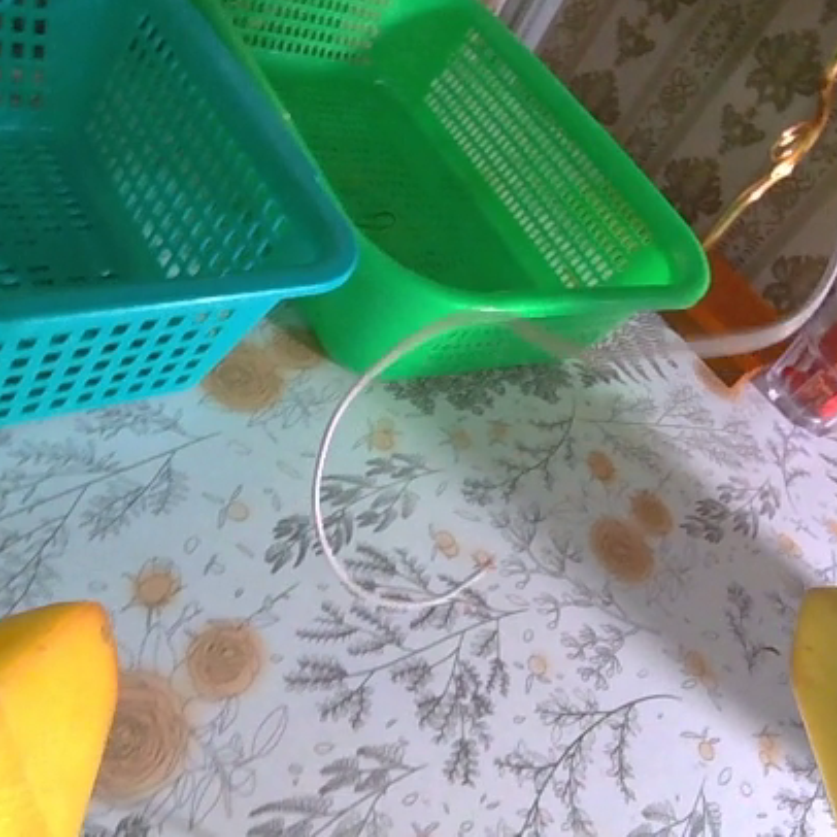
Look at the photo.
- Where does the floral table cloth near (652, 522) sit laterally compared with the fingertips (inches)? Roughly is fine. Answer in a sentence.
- The TCP must translate sideways to align with the floral table cloth near (652, 522), by 5 in right.
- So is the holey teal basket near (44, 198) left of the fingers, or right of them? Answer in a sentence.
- To line up with the holey teal basket near (44, 198), the gripper must shift left.
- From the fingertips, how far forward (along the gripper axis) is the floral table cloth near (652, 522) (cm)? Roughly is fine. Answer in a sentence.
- Looking down the gripper's axis, the fingertips are behind the floral table cloth near (652, 522) by 30 cm.
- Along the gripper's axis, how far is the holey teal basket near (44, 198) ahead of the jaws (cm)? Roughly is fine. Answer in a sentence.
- The axial distance from the jaws to the holey teal basket near (44, 198) is 33 cm.
